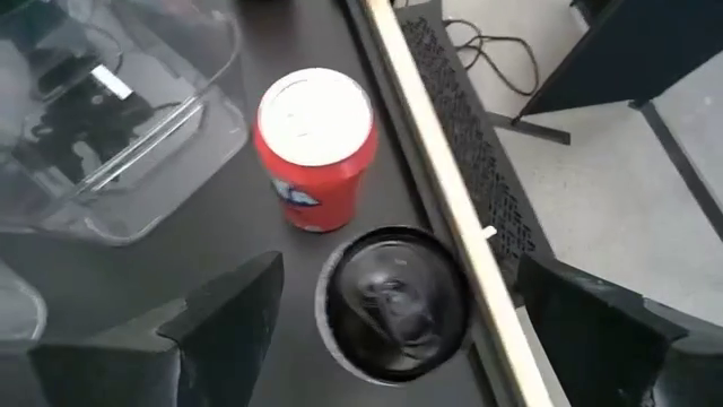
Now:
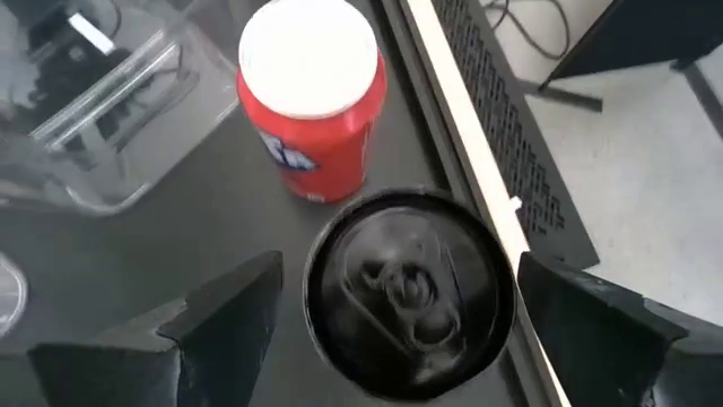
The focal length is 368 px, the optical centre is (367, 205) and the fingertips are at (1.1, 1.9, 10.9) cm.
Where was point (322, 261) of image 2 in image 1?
[333, 278]
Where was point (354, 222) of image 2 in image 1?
[355, 249]
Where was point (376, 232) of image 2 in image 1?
[372, 257]
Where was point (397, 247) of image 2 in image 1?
[387, 268]
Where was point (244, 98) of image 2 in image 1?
[260, 149]
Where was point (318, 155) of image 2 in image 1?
[319, 195]
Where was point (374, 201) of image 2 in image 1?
[370, 235]
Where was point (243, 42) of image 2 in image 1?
[264, 108]
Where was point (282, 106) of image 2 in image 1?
[292, 156]
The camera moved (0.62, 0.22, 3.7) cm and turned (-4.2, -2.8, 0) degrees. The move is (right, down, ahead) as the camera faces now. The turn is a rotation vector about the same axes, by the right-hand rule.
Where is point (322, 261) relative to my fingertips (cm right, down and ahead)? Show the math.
Match in image 1: (333, 278)
Lens distortion: small
With the camera's turn undone = (333, 278) rotated by (4.2, 2.8, 0) degrees = (351, 250)
Disparity in x = 351 - 322 = 29 px
Pixels from centre = 351 - 367 = -16 px
Depth = (focal length * move right - pixels from centre * move ahead) / disparity = (368 * 0.62 - (-16) * 3.7) / 29 = (228.16 - (-59.2)) / 29 = 287.36 / 29 = 9.9 cm
Right of the camera = (x - centre x) * depth / focal length = (322 - 367) * 9.9 / 368 = -1.2 cm
Down from the camera = (y - centre y) * depth / focal length = (261 - 205) * 9.9 / 368 = 1.5 cm
Offset = (right, down, depth) - fingertips = (-1.2, 1.5, 9.9) - (1.1, 1.9, 10.9) = (-2.3, -0.4, -1.0) cm
Would closing now pinch that exact spot? maybe
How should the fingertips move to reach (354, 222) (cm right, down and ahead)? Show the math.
Match in image 1: (355, 249)
Lens distortion: small
With the camera's turn undone = (355, 249) rotated by (4.2, 2.8, 0) degrees = (373, 222)
Disparity in x = 373 - 354 = 19 px
Pixels from centre = 373 - 367 = 6 px
Depth = (focal length * move right - pixels from centre * move ahead) / disparity = (368 * 0.62 - 6 * 3.7) / 19 = (228.16 - 22.2) / 19 = 205.96 / 19 = 10.8 cm
Right of the camera = (x - centre x) * depth / focal length = (354 - 367) * 10.8 / 368 = -0.4 cm
Down from the camera = (y - centre y) * depth / focal length = (222 - 205) * 10.8 / 368 = 0.5 cm
Offset = (right, down, depth) - fingertips = (-0.4, 0.5, 10.8) - (1.1, 1.9, 10.9) = (-1.5, -1.4, -0.1) cm
Would closing now pinch that exact spot? maybe
